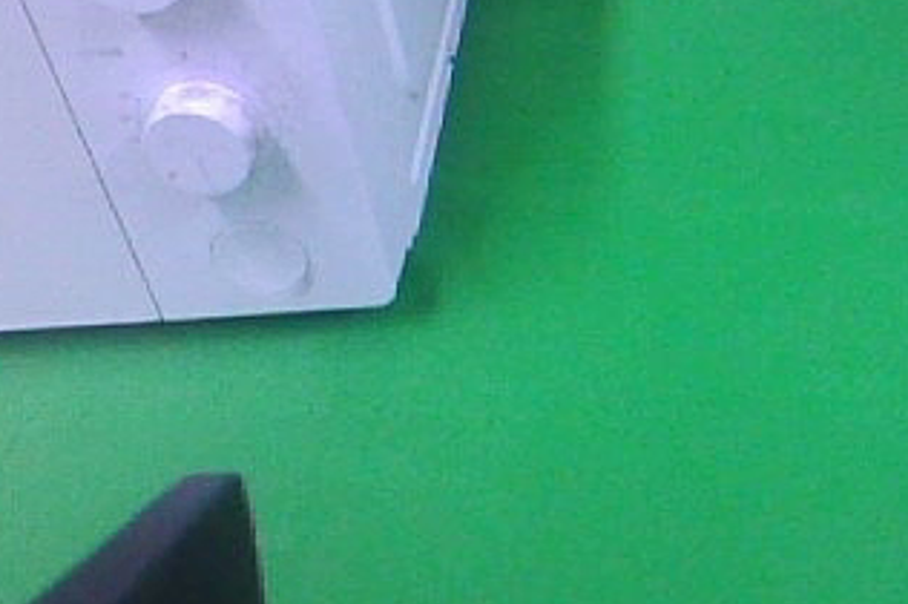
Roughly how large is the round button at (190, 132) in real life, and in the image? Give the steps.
Real size ≈ 3.5 cm
Edges: (151, 116), (254, 160)
Apparent size = √((254 − 151)² + (160 − 116)²) = 112 px
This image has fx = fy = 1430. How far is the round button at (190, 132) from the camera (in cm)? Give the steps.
Distance from the camera = focal length × real size ÷ apparent size = 1430 × 3.5 ÷ 112 = 44.7 cm
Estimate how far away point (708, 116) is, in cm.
63.8
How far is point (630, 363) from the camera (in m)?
0.534
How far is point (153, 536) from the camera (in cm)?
10.3
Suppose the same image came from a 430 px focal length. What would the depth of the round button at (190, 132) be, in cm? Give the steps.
Distance from the camera = focal length × real size ÷ apparent size = 430 × 3.5 ÷ 112 = 13.4 cm
